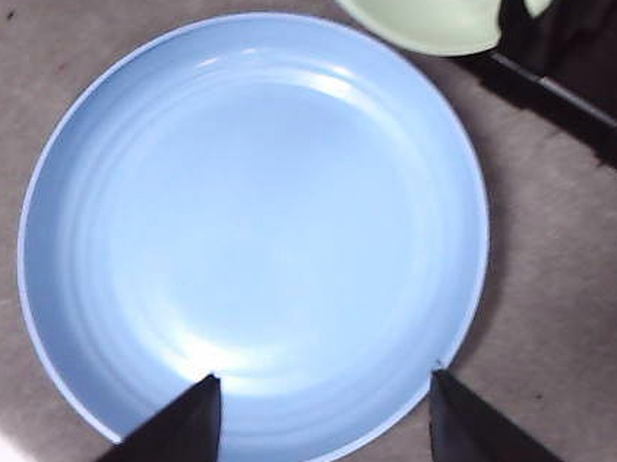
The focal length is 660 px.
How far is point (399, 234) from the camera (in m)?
0.298
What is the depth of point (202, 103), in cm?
31.9
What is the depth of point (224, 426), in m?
0.284
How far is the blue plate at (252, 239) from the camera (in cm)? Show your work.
Actual size: about 19.6 cm
Opposite edges: (36, 167), (472, 318)
Size in the image = sqrt((472 - 36)^2 + (318 - 167)^2) = 461 px
Depth = focal length * actual size / size in the image = 660 * 19.6 / 461 = 28.1 cm
